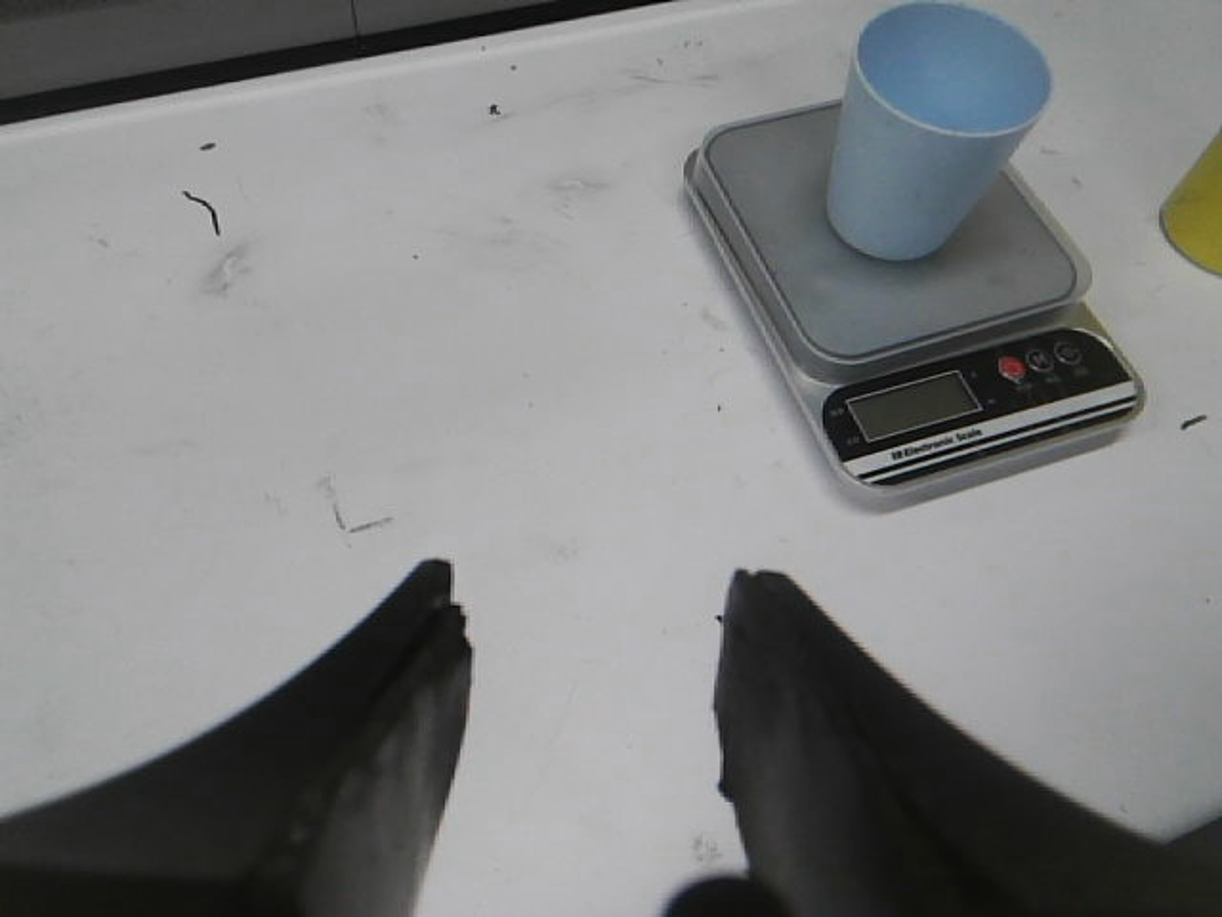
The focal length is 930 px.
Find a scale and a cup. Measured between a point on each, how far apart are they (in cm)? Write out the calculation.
Scale: at (948, 371), depth ≈ 40.3 cm
Cup: at (948, 86), depth ≈ 39.0 cm
Offset in the image plane ≈ 11.7 cm
Depth offset = 40.3 − 39.0 = 1.3 cm
Total distance = √(offset in the image plane² + depth offset²) = √(11.7² + 1.3²) = 11.8 cm
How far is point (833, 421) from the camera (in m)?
0.386
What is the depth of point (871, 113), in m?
0.349
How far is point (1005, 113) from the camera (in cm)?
36.9
